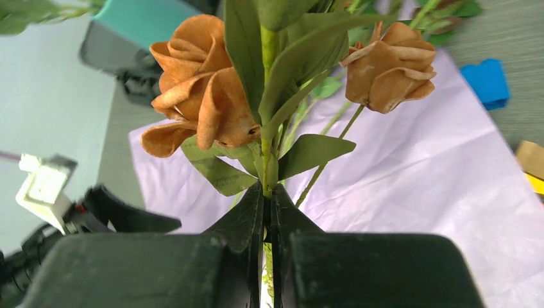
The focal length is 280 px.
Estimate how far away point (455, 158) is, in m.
0.261
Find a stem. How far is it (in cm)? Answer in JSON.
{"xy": [416, 20], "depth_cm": 30.2}
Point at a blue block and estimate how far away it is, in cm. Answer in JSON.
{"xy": [484, 76], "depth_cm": 25.7}
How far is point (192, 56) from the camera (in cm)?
9.2
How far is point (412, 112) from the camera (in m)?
0.301
